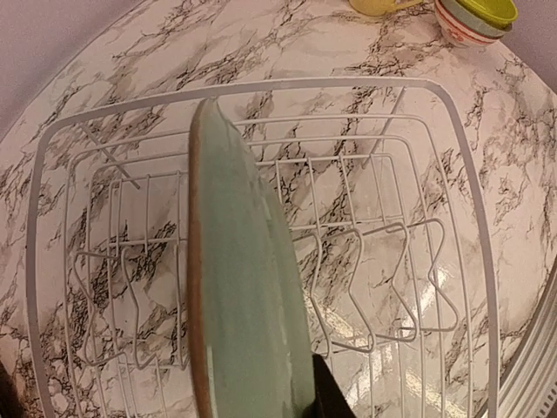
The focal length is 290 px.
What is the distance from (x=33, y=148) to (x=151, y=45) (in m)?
0.210

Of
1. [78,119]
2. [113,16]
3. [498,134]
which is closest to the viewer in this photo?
[78,119]

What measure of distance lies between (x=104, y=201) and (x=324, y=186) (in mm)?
227

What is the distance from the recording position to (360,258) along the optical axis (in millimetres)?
261

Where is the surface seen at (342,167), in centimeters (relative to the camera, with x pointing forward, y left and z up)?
(26.4, -5.4, 4.3)

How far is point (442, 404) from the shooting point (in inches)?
9.04

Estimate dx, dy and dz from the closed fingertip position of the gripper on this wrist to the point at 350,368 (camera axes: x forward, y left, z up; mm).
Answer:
(146, -60, -87)

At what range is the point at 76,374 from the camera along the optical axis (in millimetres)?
226

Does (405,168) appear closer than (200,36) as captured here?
Yes

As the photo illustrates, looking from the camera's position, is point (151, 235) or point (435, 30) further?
point (435, 30)

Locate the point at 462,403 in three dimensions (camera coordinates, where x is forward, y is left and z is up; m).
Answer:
(0.229, -0.191, -0.201)

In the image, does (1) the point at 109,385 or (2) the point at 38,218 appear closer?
(1) the point at 109,385

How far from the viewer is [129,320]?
244 millimetres

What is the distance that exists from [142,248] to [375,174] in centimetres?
23.1

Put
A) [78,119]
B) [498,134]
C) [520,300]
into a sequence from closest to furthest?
[78,119], [520,300], [498,134]

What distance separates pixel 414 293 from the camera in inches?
10.09

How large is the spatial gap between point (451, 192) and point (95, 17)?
1.786ft

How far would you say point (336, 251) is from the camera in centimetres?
26.4

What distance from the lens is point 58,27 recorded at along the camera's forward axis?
0.275 m

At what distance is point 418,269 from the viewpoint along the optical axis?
10.30 inches

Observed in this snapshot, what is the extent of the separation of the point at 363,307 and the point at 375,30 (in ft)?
1.149

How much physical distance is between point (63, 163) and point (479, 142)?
505 mm

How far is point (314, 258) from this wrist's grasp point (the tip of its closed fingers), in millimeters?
171

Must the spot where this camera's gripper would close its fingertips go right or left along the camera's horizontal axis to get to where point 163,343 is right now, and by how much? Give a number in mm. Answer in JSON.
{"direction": "left", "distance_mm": 113}

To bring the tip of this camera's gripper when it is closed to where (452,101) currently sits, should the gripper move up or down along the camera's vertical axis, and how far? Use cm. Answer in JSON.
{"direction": "up", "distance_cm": 13.4}

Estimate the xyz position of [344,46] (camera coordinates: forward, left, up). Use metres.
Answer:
(0.323, -0.076, 0.211)

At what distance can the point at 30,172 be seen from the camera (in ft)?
0.906
